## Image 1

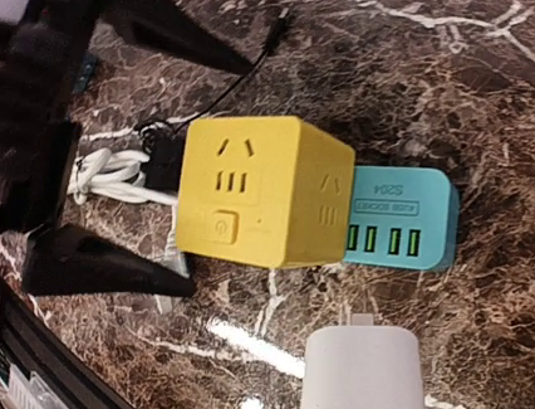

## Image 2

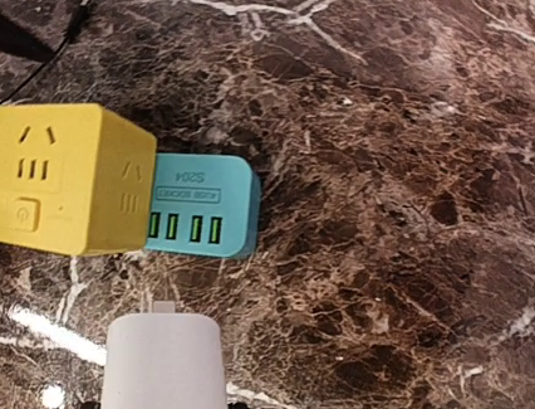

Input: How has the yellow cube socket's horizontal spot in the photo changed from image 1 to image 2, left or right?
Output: left
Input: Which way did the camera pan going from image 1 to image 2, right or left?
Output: right
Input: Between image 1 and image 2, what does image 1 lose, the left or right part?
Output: right
